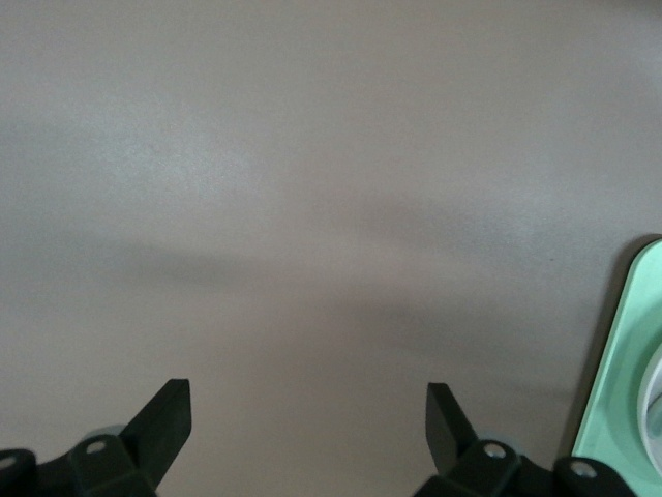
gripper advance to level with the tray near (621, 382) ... 180 millimeters.
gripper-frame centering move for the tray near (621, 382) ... 262 millimeters right / 68 millimeters down.
